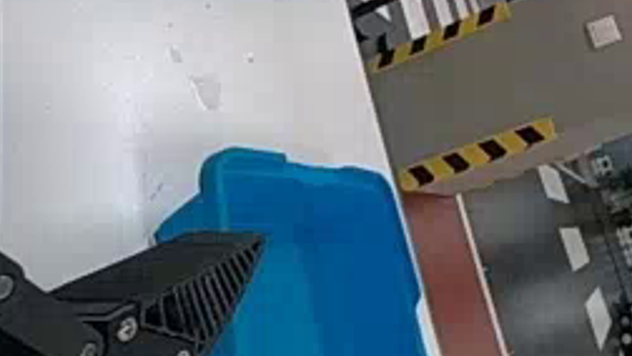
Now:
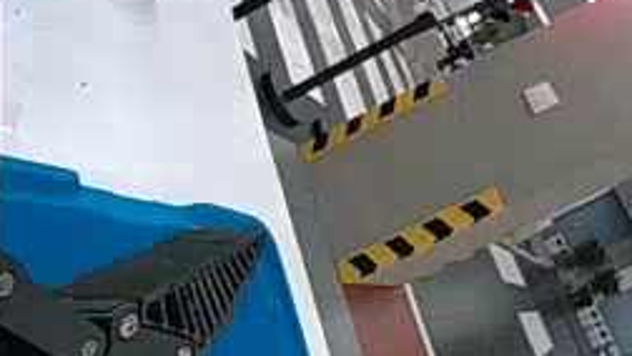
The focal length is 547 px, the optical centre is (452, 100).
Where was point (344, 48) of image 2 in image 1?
out of view
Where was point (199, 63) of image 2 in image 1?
[319, 28]
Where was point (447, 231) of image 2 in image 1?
[501, 153]
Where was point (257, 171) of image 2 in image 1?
[363, 121]
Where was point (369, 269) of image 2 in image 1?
[427, 180]
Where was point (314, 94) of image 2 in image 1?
[382, 11]
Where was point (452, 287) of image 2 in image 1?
[500, 200]
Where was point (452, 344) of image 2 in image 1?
[496, 251]
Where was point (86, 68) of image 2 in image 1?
[250, 48]
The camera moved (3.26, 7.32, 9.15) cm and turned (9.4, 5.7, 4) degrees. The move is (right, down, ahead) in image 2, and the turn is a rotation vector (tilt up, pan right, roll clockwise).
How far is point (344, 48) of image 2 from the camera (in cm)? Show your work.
Match in image 1: out of view, so can't triangulate
Depth by eye ≈ 457.0 cm
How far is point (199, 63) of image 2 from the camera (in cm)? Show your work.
Match in image 1: (319, 28)
Lens distortion: small
Without the rotation = (319, 28) rotated by (-9.4, -5.7, -4) degrees = (259, 129)
Disparity in y = 129 − 63 = 66 px
Pixels from centre = 129 − 100 = 29 px
Depth = (focal length × move down − pixels from centre × move ahead) / disparity = (547 × 7.32 − 29 × 9.15) / 66 = (4004.04 − 265.35) / 66 = 3738.69 / 66 = 56.6 cm
